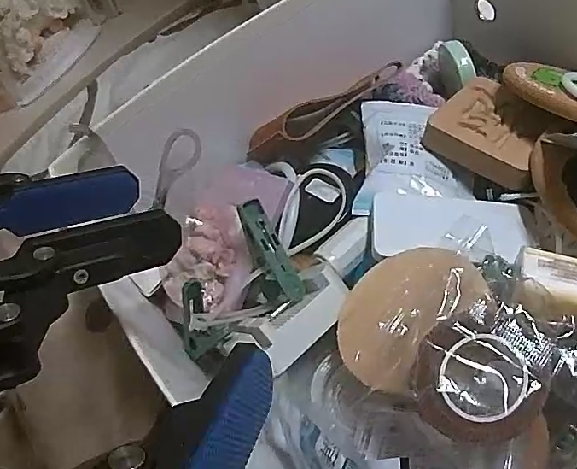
Please give distance of the spot at <538, 158> from the spot at <404, 261>. In millimetres, please. Return JSON.
Answer:
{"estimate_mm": 90}
Distance from camera: which is greater, the spot at <404, 261> or the spot at <158, 24>? Return JSON.
Answer:
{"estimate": "spot at <158, 24>"}
Tell me the distance between the spot at <188, 339> and the spot at <429, 240>. In millimetres, please. Return JSON.
Answer:
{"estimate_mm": 126}
